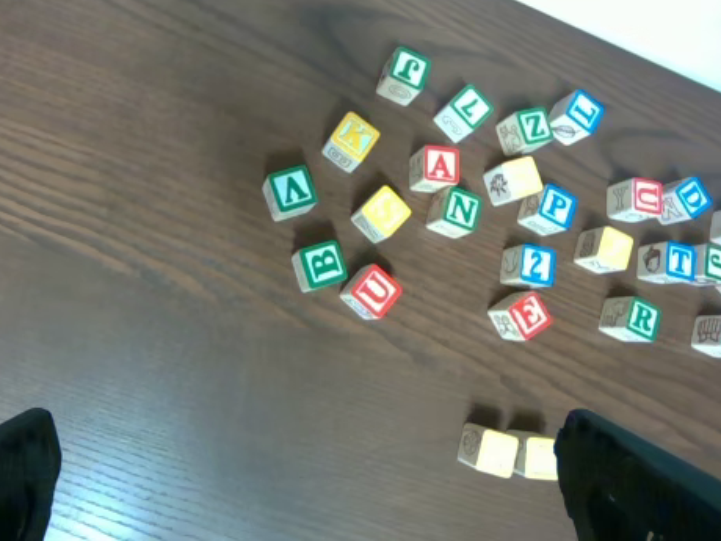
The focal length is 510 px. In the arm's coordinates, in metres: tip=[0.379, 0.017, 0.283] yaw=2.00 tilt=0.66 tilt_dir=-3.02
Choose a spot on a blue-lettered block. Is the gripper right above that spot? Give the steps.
Blue-lettered block: pixel (547, 209)
Going straight down, the gripper lands at: (212, 369)
Offset right in the picture ≈ 0.265 m
Offset up in the picture ≈ 0.129 m
Picture right, in the arm's axes = (cos(yaw), sin(yaw)) = (cos(2.00), sin(2.00)) = (-0.416, 0.909)
Picture up, in the arm's axes = (-sin(yaw), cos(yaw)) = (-0.909, -0.416)
Move = offset right × picture right + offset up × picture up = 0.265 × (-0.416, 0.909) + 0.129 × (-0.909, -0.416) = (-0.228, 0.187) m
New position = tip + move = (0.379, 0.017) + (-0.228, 0.187) = (0.151, 0.204) m
Distance to move = √((-0.228)² + 0.187²) = 0.295 m
Lined up (within 0.02 m)? 0.295 ≥ 0.02, so no
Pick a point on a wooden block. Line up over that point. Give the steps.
Wooden block: pixel (353, 140)
Going straight down, the gripper lands at: (212, 369)
Offset right in the picture ≈ 0.098 m
Offset up in the picture ≈ 0.172 m
Picture right, in the arm's axes = (cos(yaw), sin(yaw)) = (cos(2.00), sin(2.00)) = (-0.416, 0.909)
Picture up, in the arm's axes = (-sin(yaw), cos(yaw)) = (-0.909, -0.416)
Move = offset right × picture right + offset up × picture up = 0.098 × (-0.416, 0.909) + 0.172 × (-0.909, -0.416) = (-0.197, 0.018) m
New position = tip + move = (0.379, 0.017) + (-0.197, 0.018) = (0.182, 0.035) m
Distance to move = √((-0.197)² + 0.018²) = 0.198 m
Already lined up (within 0.02 m)? 0.198 ≥ 0.02, so no
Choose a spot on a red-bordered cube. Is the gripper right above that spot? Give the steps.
Red-bordered cube: pixel (370, 292)
Going straight down, the gripper lands at: (212, 369)
Offset right in the picture ≈ 0.111 m
Offset up in the picture ≈ 0.056 m
Picture right, in the arm's axes = (cos(yaw), sin(yaw)) = (cos(2.00), sin(2.00)) = (-0.416, 0.909)
Picture up, in the arm's axes = (-sin(yaw), cos(yaw)) = (-0.909, -0.416)
Move = offset right × picture right + offset up × picture up = 0.111 × (-0.416, 0.909) + 0.056 × (-0.909, -0.416) = (-0.097, 0.078) m
New position = tip + move = (0.379, 0.017) + (-0.097, 0.078) = (0.282, 0.095) m
Distance to move = √((-0.097)² + 0.078²) = 0.124 m
Lined up (within 0.02 m)? 0.124 ≥ 0.02, so no
